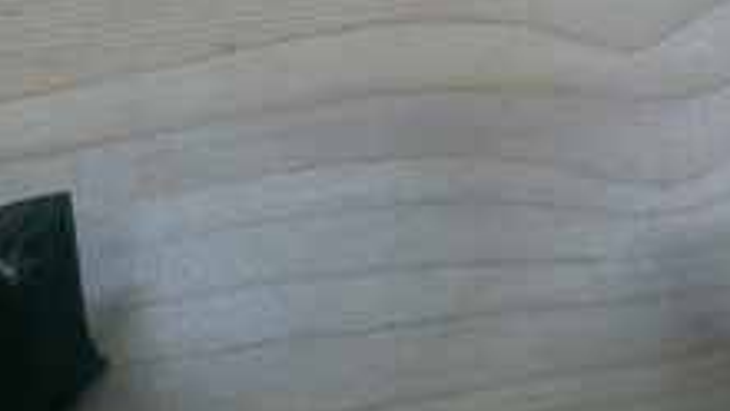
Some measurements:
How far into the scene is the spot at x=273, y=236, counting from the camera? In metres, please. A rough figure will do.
0.11

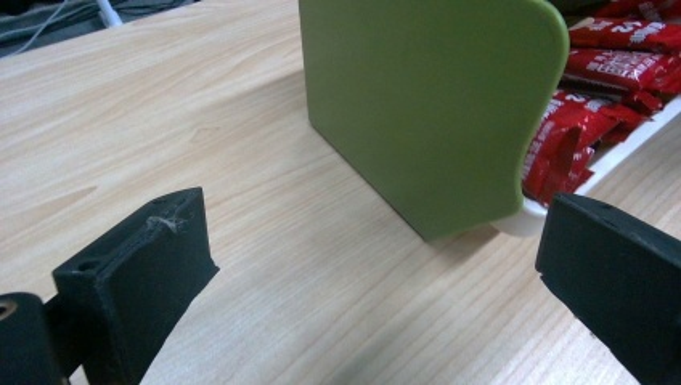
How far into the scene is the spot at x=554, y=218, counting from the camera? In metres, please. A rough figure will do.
0.07

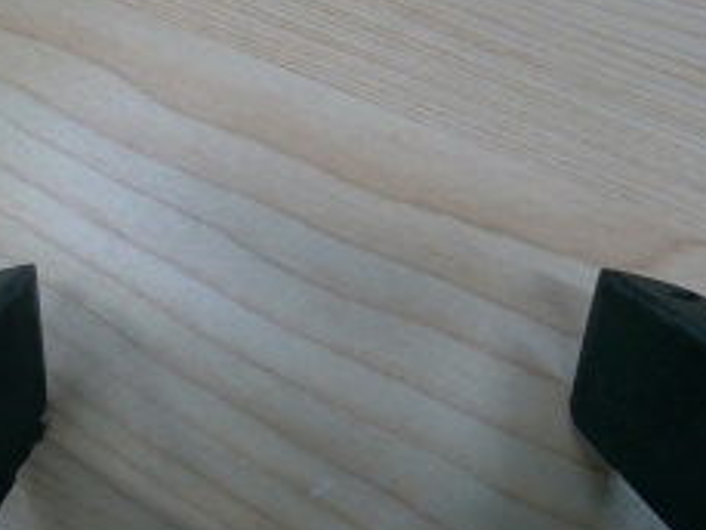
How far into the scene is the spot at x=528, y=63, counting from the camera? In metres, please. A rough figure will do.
0.14

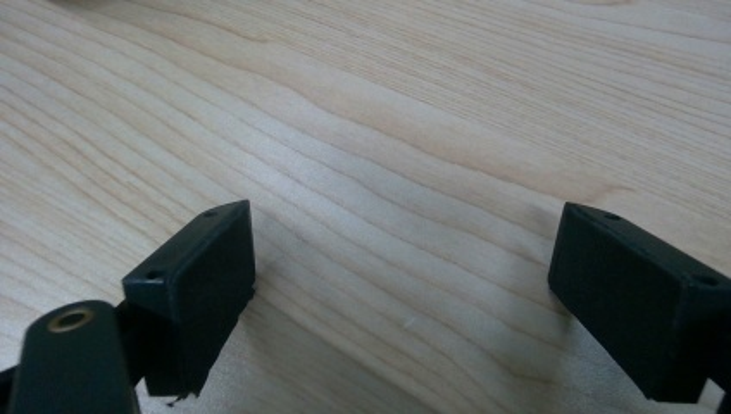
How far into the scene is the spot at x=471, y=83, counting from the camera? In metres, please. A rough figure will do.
0.13

